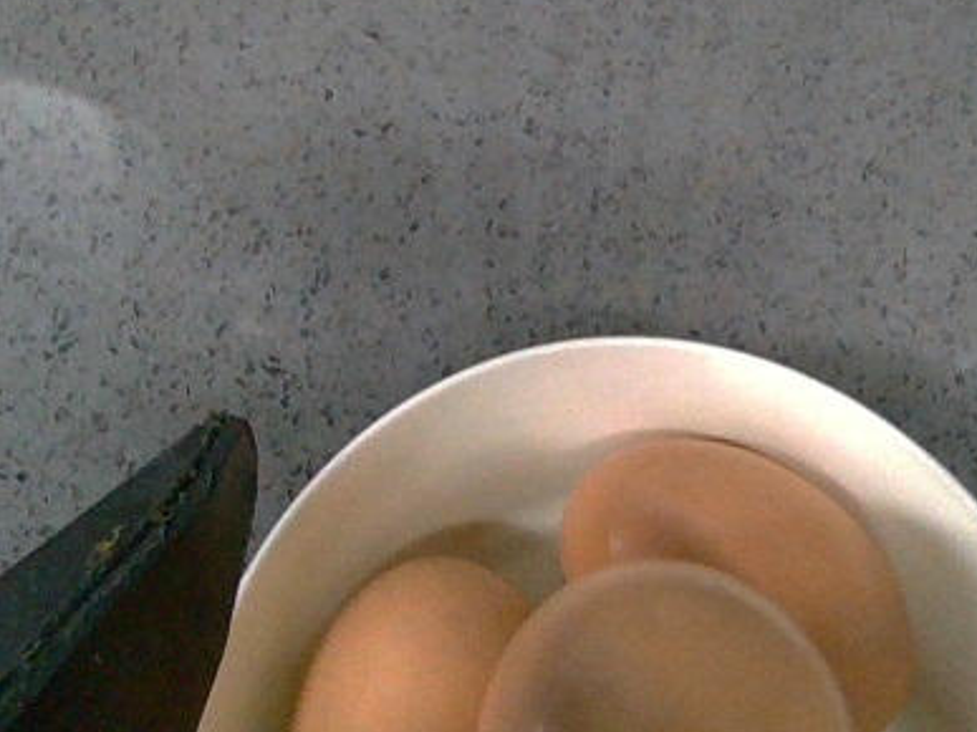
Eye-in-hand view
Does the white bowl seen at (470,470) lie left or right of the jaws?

left

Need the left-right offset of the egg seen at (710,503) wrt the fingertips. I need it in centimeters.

right: 1.3 centimeters

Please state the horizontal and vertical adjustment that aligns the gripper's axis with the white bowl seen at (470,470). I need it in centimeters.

left: 2.3 centimeters, down: 4.1 centimeters

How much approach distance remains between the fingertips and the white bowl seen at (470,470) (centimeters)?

3.9 centimeters

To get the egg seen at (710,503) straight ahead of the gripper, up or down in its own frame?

down

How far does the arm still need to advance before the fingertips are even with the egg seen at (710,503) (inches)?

1.2 inches

